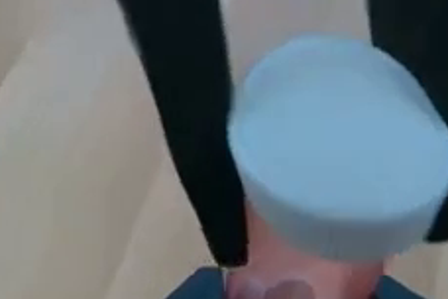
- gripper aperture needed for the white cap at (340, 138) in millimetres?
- 32 mm
